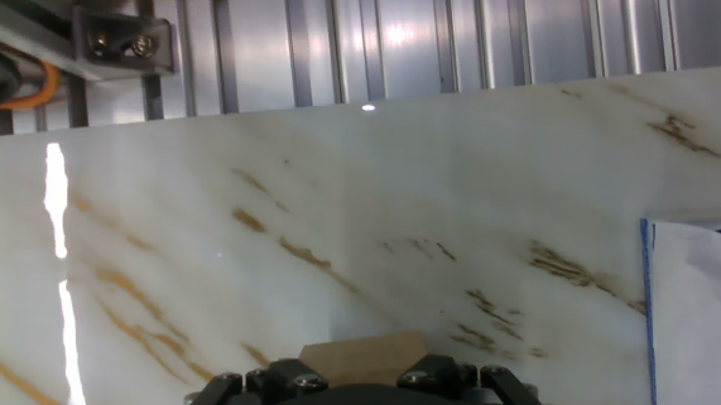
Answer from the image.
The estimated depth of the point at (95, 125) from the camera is 30.4 centimeters.
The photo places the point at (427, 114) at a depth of 30.3 centimeters.
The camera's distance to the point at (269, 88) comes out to 30.5 centimeters.
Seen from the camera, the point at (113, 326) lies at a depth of 30.1 centimeters.
